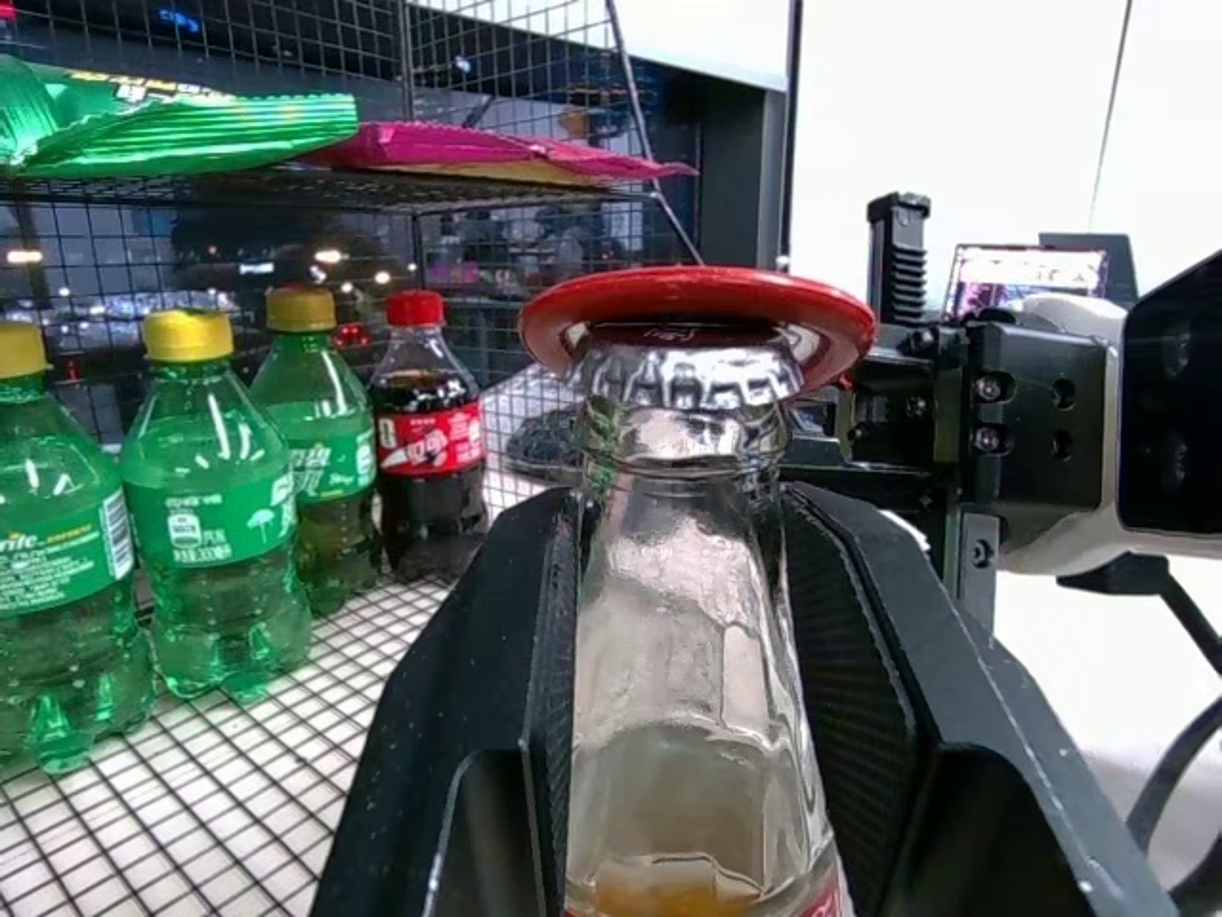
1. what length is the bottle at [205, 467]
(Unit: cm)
Approximately 16.0cm.
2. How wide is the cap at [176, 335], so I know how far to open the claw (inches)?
Approximately 0.7in.
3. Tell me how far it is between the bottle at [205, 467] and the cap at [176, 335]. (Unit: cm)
Approximately 5.0cm.
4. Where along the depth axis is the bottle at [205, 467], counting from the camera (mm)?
Approximately 288mm.
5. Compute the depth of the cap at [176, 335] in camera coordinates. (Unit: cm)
Approximately 27.7cm.
